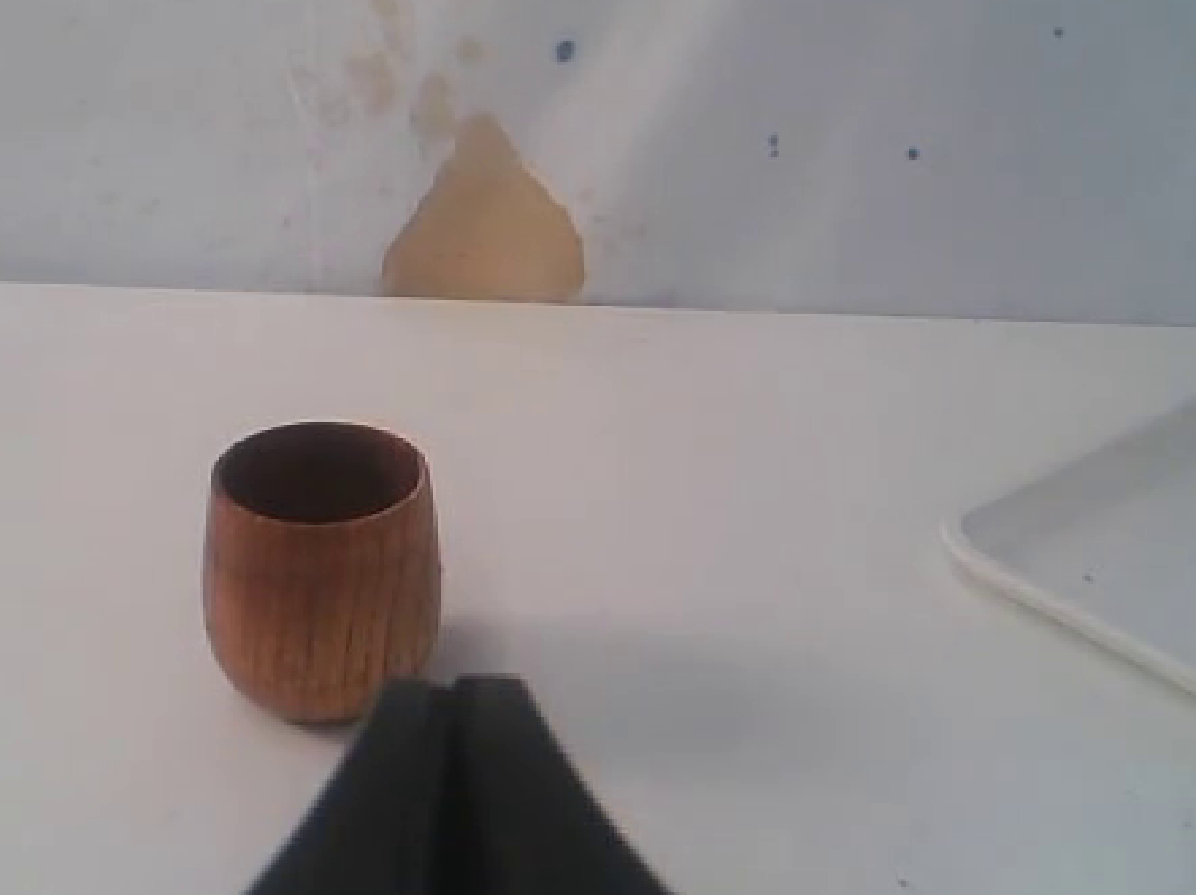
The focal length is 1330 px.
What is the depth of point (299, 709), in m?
0.395
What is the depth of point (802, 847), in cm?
37.1
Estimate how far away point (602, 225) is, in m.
0.705
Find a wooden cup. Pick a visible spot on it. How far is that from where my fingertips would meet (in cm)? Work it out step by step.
Where the fingertips would meet: pixel (447, 752), depth ≈ 12.0 cm
Wooden cup: pixel (290, 652), depth ≈ 38.5 cm
Ahead = object depth - fingertip depth = 38.5 - 12.0 = 26.5 cm
Right of the fingertips ≈ -4.2 cm
Down from the fingertips ≈ 4.2 cm
Distance = sqrt(ahead^2 + right^2 + down^2) = sqrt(26.5^2 + (-4.2)^2 + 4.2^2) = 27.2 cm
